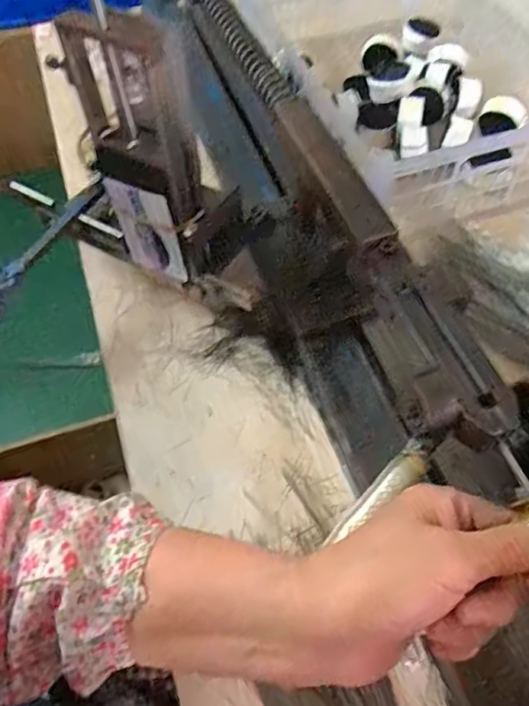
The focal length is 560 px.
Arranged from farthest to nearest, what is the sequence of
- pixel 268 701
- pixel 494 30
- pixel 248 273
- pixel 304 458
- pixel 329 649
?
pixel 494 30 > pixel 248 273 > pixel 304 458 > pixel 268 701 > pixel 329 649

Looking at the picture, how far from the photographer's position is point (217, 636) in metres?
0.264

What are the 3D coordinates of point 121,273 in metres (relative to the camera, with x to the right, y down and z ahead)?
(-0.139, -0.078, 0.546)

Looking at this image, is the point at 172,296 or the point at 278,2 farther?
the point at 278,2

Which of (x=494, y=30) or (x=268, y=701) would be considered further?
(x=494, y=30)

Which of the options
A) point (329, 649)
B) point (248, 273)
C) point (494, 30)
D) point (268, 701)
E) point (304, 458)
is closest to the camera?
point (329, 649)

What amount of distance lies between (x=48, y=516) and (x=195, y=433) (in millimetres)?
183

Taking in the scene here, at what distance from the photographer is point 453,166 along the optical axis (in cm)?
49.3

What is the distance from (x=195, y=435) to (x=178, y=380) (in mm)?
54

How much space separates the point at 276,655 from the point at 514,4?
690mm

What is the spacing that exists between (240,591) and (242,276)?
11.64 inches

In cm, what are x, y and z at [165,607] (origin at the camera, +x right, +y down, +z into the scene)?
(-4.5, 11.6, 26.9)

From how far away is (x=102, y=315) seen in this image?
20.66 inches

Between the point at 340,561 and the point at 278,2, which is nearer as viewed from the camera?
the point at 340,561

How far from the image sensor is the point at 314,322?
479mm

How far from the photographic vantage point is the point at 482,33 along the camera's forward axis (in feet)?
2.066

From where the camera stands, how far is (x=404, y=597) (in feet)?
0.789

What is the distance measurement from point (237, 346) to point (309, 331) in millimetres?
69

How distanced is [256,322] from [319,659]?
30.2 cm

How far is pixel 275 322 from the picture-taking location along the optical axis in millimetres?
500

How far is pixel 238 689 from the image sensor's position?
37.7 cm

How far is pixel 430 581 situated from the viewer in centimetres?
24.0

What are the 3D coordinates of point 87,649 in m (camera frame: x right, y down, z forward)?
(-0.080, 0.135, 0.272)
